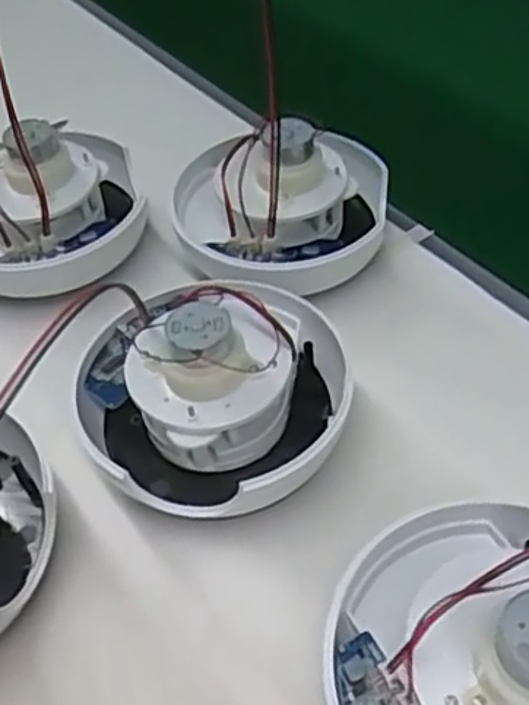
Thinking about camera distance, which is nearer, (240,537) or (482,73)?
(240,537)

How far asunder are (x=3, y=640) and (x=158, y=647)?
55mm

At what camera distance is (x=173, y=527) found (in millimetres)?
314

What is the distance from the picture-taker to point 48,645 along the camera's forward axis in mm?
297

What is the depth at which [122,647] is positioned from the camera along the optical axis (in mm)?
298

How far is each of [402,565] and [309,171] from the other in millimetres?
183

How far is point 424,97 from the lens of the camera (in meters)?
0.984

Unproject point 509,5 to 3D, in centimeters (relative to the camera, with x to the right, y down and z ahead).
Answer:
(26.3, -37.3, 86.0)

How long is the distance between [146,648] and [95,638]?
19 millimetres

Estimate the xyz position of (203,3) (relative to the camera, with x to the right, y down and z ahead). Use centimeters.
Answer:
(-9.2, -52.8, 121.7)

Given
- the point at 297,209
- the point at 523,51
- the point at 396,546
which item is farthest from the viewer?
the point at 523,51

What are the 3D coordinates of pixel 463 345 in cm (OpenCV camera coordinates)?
(9.4, -0.3, 38.5)

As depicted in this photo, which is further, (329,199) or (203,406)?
(329,199)

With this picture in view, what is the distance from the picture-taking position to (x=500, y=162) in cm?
102.1

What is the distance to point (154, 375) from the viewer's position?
311 millimetres

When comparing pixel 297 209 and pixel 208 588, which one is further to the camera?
pixel 297 209

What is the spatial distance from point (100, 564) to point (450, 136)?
0.842 m

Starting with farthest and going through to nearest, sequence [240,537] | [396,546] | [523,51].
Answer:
[523,51] > [240,537] > [396,546]

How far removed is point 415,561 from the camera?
0.284m

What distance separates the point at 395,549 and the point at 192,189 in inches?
8.99

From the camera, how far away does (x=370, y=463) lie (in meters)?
0.334

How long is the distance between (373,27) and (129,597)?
2.654 ft

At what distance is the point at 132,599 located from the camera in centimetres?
30.6
